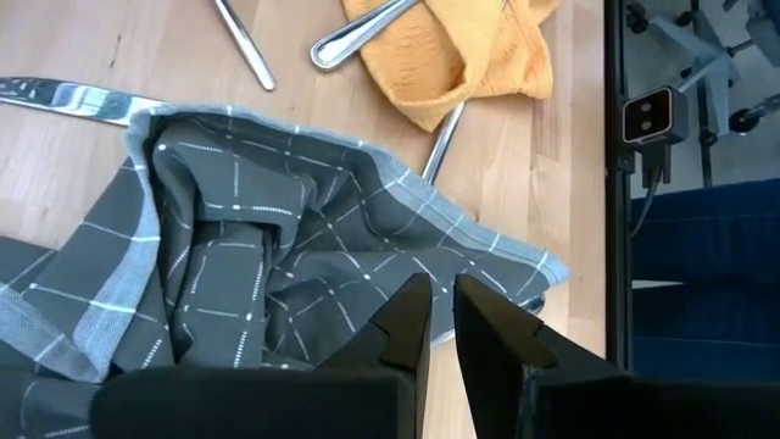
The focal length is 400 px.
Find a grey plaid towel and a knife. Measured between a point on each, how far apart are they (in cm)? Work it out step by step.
Grey plaid towel: pixel (263, 224), depth ≈ 20.0 cm
Knife: pixel (106, 105), depth ≈ 21.5 cm
Gap across the image ≈ 11.3 cm
Depth gap = 21.5 - 20.0 = 1.5 cm
Total distance = √(gap across the image² + depth gap²) = √(11.3² + 1.5²) = 11.4 cm
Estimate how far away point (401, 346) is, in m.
0.065
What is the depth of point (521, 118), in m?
0.340
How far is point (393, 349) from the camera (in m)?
0.064
